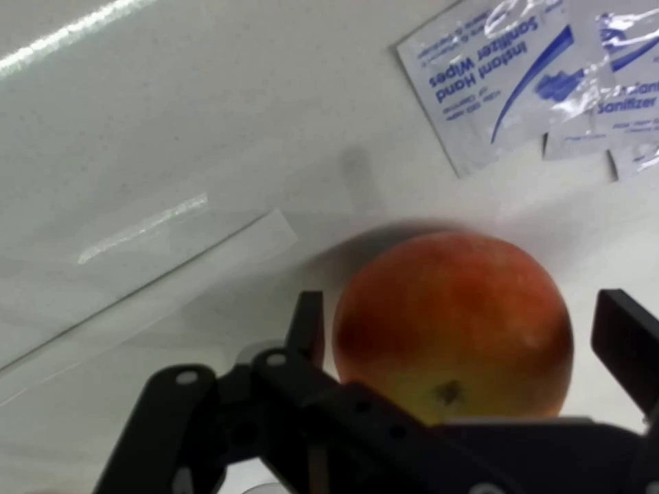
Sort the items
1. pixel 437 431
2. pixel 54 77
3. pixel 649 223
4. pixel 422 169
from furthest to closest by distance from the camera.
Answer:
pixel 649 223 → pixel 422 169 → pixel 54 77 → pixel 437 431

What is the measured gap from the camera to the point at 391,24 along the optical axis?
0.14 meters

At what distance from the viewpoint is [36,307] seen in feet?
0.56

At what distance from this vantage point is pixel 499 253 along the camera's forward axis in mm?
144

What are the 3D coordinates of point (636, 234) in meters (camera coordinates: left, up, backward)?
(-0.120, 0.005, -0.189)

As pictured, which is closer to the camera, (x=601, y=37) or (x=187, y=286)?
(x=601, y=37)

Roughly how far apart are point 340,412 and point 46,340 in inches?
5.18

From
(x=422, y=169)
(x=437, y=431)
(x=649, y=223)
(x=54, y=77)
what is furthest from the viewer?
(x=649, y=223)

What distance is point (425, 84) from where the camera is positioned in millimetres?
149

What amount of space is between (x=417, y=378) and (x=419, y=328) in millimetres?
13

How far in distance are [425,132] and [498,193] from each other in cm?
3.6

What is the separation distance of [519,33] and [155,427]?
138 millimetres

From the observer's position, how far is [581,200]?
0.18 meters

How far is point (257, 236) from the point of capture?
0.17 meters

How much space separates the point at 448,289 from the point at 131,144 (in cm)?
9.8

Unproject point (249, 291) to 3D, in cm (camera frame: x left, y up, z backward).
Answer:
(2.8, -1.6, -17.9)

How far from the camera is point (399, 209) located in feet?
0.56

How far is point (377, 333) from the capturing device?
14.0 cm

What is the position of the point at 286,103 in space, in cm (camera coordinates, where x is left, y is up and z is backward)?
(1.2, 4.1, -14.7)

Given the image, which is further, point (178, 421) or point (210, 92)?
point (210, 92)

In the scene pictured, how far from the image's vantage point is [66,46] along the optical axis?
13.4cm

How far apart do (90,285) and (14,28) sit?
0.08m
